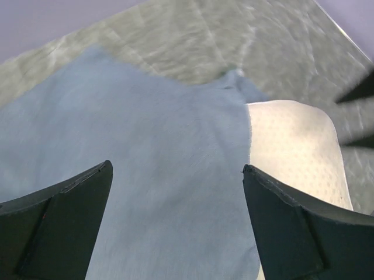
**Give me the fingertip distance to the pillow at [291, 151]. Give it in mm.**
Approximately 327 mm.

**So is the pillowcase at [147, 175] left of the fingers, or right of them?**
Left.

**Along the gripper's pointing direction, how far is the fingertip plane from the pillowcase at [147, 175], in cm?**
Approximately 9.0 cm.

